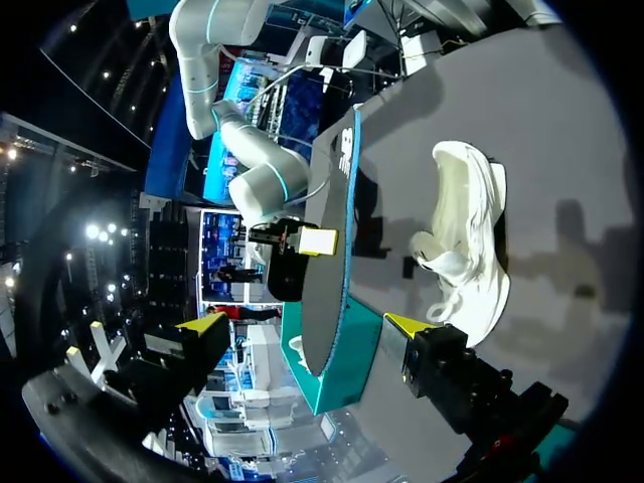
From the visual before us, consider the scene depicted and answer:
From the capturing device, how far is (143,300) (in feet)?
16.11

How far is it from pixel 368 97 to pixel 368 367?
7.268 ft

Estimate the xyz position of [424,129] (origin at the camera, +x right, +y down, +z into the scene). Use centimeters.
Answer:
(23.1, -23.7, 36.4)

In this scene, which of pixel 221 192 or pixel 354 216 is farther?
pixel 221 192

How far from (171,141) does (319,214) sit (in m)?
2.00

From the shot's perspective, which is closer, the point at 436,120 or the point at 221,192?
the point at 436,120

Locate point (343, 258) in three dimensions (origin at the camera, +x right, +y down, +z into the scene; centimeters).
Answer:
(2.3, 1.4, 16.8)

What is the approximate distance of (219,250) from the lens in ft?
18.84

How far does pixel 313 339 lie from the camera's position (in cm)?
19.1

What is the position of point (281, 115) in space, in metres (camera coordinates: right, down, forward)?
(-0.401, -1.496, 2.202)

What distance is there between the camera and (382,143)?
0.50 meters

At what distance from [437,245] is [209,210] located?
6207mm

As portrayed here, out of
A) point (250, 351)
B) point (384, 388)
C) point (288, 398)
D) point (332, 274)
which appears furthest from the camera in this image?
point (250, 351)

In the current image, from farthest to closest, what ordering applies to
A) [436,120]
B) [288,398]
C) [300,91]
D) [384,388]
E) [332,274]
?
[288,398] → [300,91] → [384,388] → [436,120] → [332,274]

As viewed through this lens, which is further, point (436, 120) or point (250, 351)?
point (250, 351)

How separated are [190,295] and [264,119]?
5.71 metres

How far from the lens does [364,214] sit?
1.858 ft

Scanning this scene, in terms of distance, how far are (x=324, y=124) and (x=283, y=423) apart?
232.77 inches

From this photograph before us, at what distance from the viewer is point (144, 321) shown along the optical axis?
4.90 m

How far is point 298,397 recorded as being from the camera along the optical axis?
3.61 m

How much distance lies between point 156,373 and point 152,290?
23.950ft

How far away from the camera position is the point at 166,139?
1.66 m

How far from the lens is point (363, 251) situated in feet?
1.85
